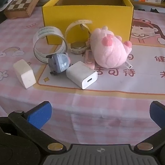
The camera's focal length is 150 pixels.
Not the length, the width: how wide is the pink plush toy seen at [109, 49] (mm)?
101 mm
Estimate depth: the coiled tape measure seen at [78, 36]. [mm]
415 mm
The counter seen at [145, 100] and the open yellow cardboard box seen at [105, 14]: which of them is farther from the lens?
The open yellow cardboard box
